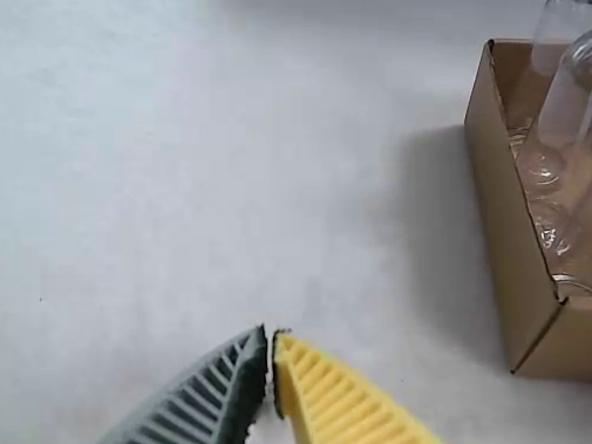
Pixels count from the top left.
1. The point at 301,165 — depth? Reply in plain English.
Looks like 0.312 metres.
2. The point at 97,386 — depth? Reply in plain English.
Looks like 0.220 metres.
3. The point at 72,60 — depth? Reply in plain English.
Looks like 0.382 metres.
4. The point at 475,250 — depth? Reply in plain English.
Looks like 0.270 metres.
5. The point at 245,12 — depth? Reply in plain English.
Looks like 0.427 metres.
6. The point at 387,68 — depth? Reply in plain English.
Looks like 0.377 metres.
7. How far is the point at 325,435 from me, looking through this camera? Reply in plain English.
Depth: 0.096 metres.
